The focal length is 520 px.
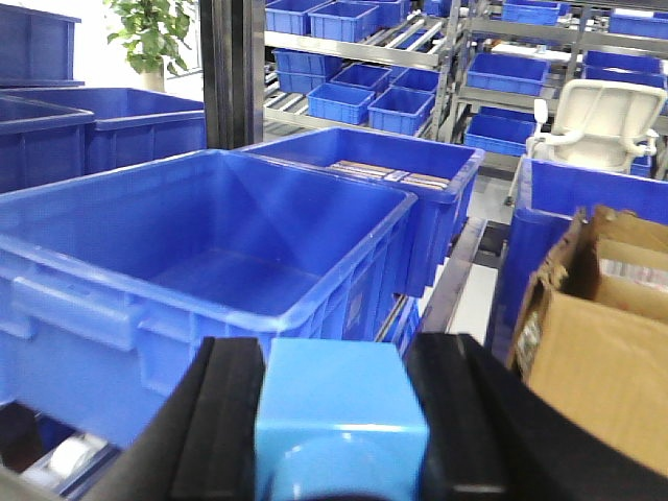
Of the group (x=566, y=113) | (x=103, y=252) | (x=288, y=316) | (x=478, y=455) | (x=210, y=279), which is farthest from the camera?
(x=566, y=113)

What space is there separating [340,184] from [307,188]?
0.052 m

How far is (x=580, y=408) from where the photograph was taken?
36.3 cm

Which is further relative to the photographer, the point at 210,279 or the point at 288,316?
the point at 210,279

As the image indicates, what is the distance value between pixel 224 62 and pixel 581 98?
1892 mm

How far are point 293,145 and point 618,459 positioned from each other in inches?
36.33

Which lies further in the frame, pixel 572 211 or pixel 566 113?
pixel 566 113

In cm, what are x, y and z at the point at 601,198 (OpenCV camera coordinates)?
(51.7, -6.8, 99.8)

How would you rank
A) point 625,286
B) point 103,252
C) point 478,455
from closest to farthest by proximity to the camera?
point 478,455, point 625,286, point 103,252

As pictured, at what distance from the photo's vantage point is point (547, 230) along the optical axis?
0.689 meters

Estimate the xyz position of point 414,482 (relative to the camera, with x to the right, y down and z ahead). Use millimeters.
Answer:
(14, 42, 89)

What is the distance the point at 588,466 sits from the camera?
2.80 inches

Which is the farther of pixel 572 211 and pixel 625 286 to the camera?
pixel 572 211

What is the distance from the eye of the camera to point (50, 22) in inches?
47.11

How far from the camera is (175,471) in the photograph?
2.99 inches

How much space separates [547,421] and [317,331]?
31.3 centimetres

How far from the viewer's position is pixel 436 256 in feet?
2.397

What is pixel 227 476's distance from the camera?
0.074 m

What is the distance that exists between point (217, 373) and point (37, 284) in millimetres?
337

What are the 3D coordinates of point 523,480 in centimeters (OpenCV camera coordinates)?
(2.7, 3.5, 7.4)

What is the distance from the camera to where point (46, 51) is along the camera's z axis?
3.979 ft

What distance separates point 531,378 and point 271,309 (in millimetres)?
369

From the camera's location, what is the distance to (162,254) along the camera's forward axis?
68.3cm
